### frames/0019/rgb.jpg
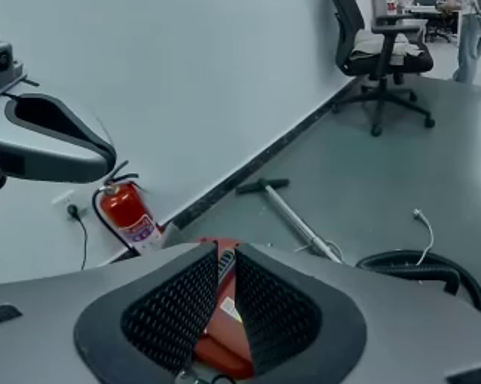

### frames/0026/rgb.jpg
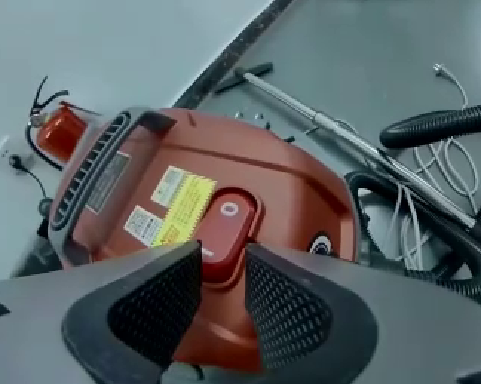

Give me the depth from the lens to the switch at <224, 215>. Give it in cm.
13.7
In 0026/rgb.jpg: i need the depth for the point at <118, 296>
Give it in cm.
6.9
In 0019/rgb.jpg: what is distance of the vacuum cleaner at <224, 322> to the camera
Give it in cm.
35.1
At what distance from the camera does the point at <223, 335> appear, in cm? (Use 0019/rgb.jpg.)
33.7
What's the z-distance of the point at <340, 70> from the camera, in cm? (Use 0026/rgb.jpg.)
66.5
